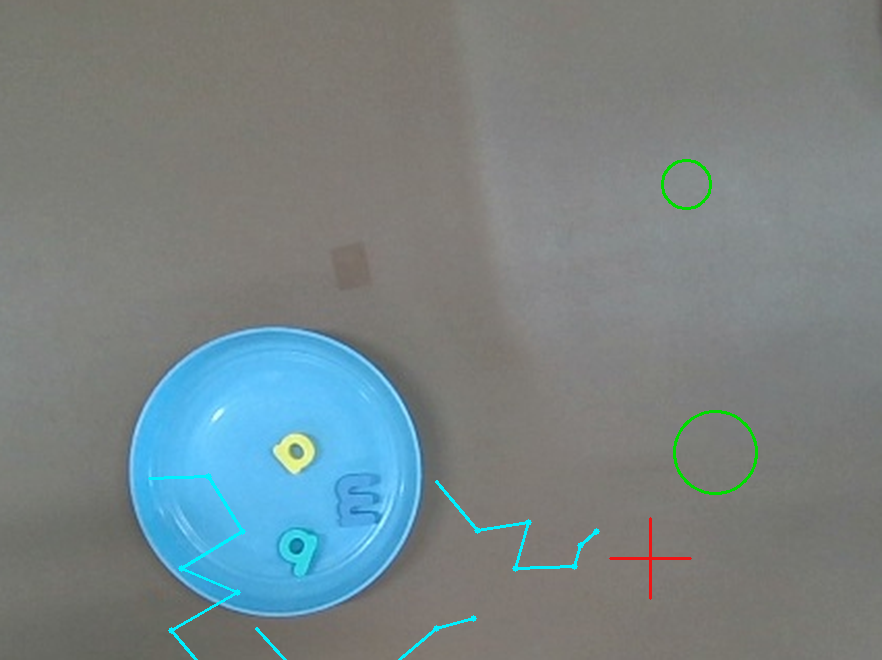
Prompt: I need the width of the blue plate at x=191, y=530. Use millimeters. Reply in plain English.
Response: The span of the blue plate at x=191, y=530 from edge to edge is 198 mm.

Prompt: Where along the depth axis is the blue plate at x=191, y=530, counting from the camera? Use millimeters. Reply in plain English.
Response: The depth of the blue plate at x=191, y=530 is 561 mm.

